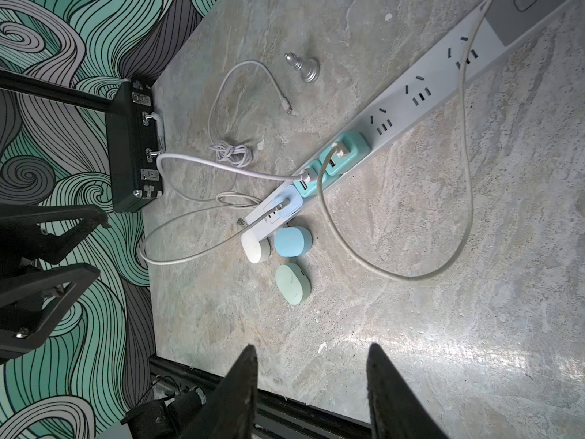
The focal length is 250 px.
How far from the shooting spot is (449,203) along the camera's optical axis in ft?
0.82

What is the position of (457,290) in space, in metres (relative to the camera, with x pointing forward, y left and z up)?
(0.247, -0.172, -0.069)

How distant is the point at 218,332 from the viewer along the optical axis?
1.734 feet

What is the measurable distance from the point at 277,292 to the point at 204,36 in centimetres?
51.4

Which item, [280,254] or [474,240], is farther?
[280,254]

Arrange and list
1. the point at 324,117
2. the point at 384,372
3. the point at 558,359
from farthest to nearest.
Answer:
the point at 324,117 > the point at 558,359 > the point at 384,372

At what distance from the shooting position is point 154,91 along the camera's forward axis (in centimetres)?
69.2

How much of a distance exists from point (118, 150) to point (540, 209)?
0.86m

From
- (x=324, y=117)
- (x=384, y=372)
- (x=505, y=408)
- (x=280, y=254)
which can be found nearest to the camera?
(x=384, y=372)

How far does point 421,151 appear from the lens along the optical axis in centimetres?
26.6

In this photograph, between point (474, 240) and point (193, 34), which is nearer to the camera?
point (474, 240)

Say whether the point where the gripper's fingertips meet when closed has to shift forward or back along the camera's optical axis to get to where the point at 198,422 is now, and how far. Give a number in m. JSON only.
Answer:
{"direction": "back", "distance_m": 0.031}

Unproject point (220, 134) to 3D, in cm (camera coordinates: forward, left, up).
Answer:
(50.3, 14.3, 16.0)

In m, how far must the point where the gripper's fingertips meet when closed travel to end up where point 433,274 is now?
0.21

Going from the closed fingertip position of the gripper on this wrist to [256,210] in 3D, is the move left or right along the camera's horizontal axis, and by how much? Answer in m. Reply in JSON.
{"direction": "left", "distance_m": 0.060}

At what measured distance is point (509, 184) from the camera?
0.718 feet

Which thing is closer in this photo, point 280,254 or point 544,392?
point 544,392

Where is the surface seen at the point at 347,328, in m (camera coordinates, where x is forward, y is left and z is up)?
(0.330, -0.075, -0.137)

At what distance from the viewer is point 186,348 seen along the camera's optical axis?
62.0 cm

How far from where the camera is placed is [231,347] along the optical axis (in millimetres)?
499

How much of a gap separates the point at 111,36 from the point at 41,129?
0.30 metres

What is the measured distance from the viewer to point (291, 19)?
0.38 meters

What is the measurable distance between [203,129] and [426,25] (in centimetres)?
43.9

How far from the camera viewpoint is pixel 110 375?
2.313ft

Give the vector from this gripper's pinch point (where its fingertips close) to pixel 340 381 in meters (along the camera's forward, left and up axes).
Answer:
(0.244, -0.061, -0.160)

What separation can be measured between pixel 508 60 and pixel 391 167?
0.14 meters

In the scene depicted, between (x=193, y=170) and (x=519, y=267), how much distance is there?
0.58 meters
